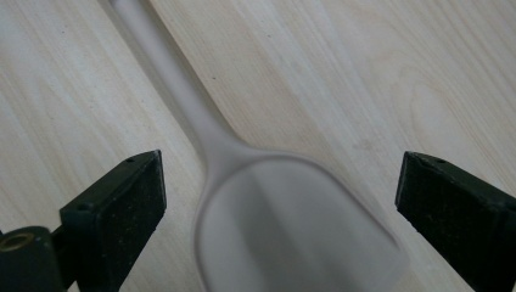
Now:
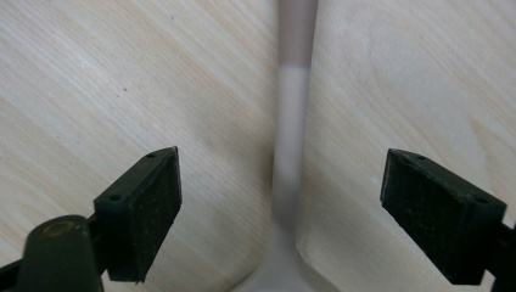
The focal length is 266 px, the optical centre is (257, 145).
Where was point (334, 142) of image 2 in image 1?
[371, 165]
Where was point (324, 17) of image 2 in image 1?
[382, 68]
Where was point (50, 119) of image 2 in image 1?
[140, 84]
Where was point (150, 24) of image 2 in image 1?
[250, 36]
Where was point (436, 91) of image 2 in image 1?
[455, 144]
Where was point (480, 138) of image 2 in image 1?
hidden
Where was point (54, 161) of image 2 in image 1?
[129, 119]
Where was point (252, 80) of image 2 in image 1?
[318, 99]
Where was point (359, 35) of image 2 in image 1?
[405, 88]
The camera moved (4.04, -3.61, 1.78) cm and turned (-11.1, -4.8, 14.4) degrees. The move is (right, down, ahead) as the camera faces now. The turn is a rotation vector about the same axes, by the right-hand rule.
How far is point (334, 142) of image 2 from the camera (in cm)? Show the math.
Same point in image 1: (371, 165)
Lens distortion: small
Corrected for the turn = (371, 165) rotated by (11.1, 4.8, -14.4) degrees = (395, 80)
Parallax in y = 80 - 142 = -62 px
Pixels from centre = 80 - 145 = -65 px
Depth = (focal length * move down - pixels from centre * move ahead) / parallax = (266 * (-3.61) - (-65) * 1.78) / (-62) = (-960.26 - (-115.7)) / (-62) = -844.56 / (-62) = 13.6 cm
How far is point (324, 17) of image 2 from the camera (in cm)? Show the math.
Same point in image 1: (382, 68)
Lens distortion: small
Corrected for the turn = (382, 68) rotated by (11.1, 4.8, -14.4) degrees = (390, -34)
Parallax in x = 390 - 324 = 66 px
Pixels from centre = 390 - 257 = 133 px
Depth = (focal length * move right - pixels from centre * move ahead) / parallax = (266 * 4.04 - 133 * 1.78) / 66 = (1074.64 - 236.74) / 66 = 837.9 / 66 = 12.7 cm
